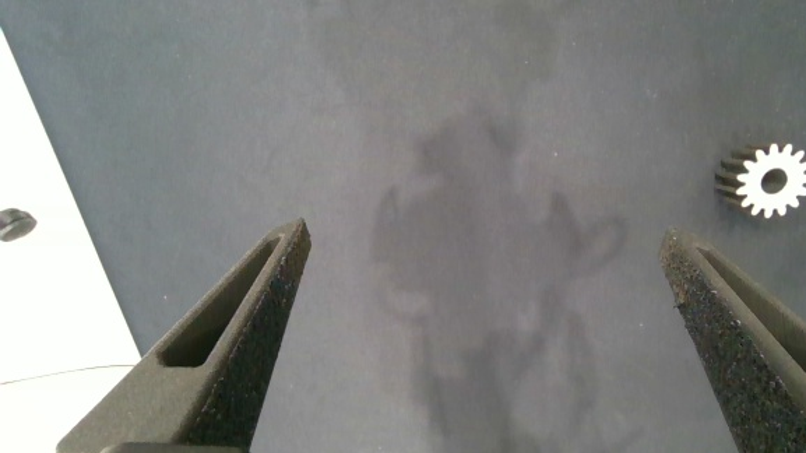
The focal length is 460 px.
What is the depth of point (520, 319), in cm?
31.8
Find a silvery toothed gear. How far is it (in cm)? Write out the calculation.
Position in the image: (761, 176)
Endpoints: (764, 146), (764, 213)
Size in the image = 213 - 146 = 67 px
True size ≈ 3.9 cm
Depth = focal length * true size / size in the image = 460 * 3.9 / 67 = 26.8 cm
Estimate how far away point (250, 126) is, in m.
0.287
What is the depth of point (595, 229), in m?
0.298
